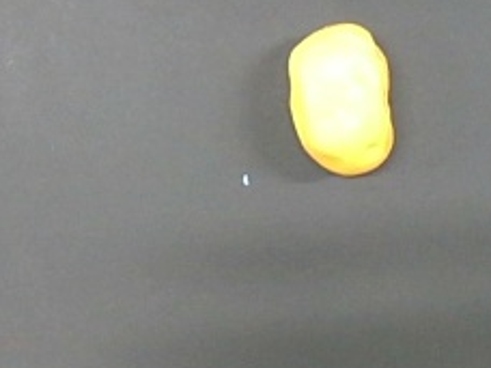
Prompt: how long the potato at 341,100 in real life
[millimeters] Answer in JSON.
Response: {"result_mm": 95}

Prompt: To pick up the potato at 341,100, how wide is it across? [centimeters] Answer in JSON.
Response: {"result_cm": 6.2}

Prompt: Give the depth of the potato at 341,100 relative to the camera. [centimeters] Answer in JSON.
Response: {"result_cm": 50.0}

